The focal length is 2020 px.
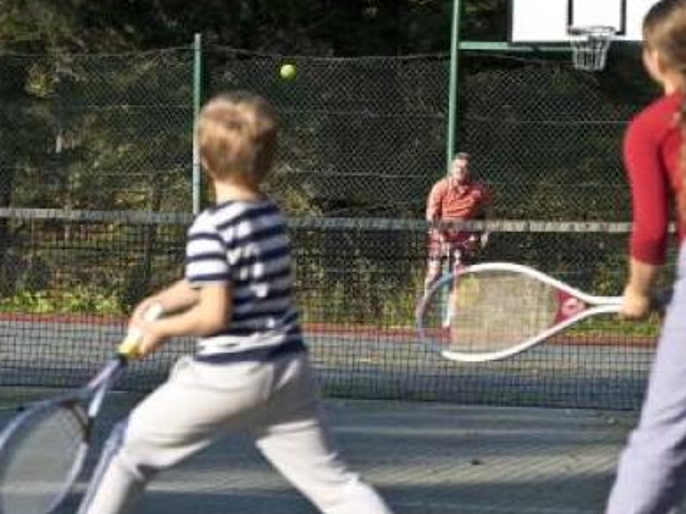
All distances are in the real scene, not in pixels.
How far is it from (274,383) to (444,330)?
8.81ft

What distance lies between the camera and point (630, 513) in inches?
214

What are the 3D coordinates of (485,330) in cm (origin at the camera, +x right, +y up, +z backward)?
(55, -29, -784)

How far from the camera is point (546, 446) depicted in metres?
10.0

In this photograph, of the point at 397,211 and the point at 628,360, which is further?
the point at 397,211

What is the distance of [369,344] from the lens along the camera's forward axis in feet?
52.8

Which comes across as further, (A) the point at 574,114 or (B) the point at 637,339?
(A) the point at 574,114

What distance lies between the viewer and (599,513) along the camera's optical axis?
7.81 metres

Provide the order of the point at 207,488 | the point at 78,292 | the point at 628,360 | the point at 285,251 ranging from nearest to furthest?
the point at 285,251, the point at 207,488, the point at 628,360, the point at 78,292

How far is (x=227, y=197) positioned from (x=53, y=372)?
839 cm

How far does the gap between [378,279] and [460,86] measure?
5165 millimetres

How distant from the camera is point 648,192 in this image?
5.39 m

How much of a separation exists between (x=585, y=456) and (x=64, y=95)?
45.9ft

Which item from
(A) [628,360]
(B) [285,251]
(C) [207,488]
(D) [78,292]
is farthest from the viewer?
(D) [78,292]

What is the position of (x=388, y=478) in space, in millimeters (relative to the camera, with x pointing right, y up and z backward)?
(196, -951, -8700)

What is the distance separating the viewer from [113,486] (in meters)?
5.73

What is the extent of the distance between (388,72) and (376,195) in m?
1.31

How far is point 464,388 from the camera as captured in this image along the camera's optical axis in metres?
13.1

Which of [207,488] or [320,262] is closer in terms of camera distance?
[207,488]

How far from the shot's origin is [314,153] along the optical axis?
21547mm

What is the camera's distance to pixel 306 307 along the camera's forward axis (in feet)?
54.8

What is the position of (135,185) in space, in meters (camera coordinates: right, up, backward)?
(-2.29, 0.80, -22.43)

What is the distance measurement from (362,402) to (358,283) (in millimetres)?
4709
